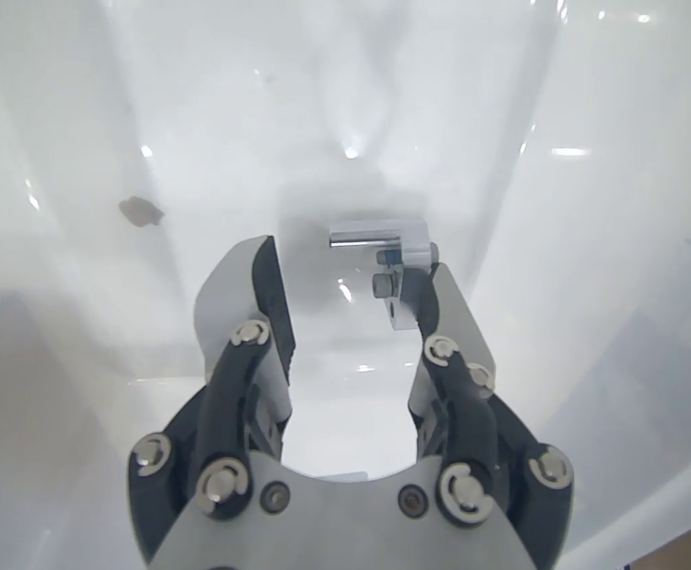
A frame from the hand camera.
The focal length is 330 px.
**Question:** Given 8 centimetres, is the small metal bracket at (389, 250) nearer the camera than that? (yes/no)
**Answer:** No.

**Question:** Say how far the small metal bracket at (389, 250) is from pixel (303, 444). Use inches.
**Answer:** The distance is about 6.3 inches.

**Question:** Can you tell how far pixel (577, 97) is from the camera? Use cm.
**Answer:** Roughly 10.8 centimetres from the viewpoint.

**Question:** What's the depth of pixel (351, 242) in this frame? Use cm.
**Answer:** Somewhere near 12.0 centimetres.

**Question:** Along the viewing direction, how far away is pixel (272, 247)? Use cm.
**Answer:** The depth is 11.7 centimetres.

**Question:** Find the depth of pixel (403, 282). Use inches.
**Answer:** I'd estimate 4.7 inches.

